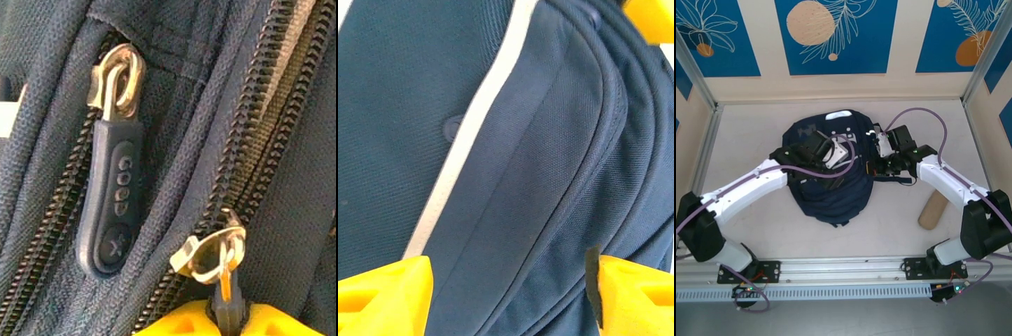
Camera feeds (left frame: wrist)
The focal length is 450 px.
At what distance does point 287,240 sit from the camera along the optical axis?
0.094m

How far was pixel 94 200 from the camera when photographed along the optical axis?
9.2cm

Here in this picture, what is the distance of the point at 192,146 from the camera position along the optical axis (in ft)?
0.293

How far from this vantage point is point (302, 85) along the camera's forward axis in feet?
0.279

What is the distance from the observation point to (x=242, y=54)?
8.6 centimetres

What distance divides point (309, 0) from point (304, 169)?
0.034m

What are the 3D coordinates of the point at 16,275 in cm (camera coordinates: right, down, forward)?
(-3.4, 2.4, 10.6)

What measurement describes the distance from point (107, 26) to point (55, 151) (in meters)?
0.028

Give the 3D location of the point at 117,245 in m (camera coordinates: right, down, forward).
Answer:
(-0.010, 0.016, 0.096)

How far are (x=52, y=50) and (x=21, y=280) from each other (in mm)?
53

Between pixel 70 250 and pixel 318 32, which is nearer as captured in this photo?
pixel 318 32

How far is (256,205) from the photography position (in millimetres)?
90

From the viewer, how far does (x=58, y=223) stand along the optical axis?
104 mm

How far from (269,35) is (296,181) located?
0.031m

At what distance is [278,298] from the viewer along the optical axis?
9.6cm

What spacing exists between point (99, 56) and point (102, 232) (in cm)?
3.6

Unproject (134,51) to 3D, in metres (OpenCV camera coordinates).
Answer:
(-0.007, -0.024, 0.094)

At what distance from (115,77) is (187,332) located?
51mm

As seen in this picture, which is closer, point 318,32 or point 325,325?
point 318,32

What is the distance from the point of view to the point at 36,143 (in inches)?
3.88
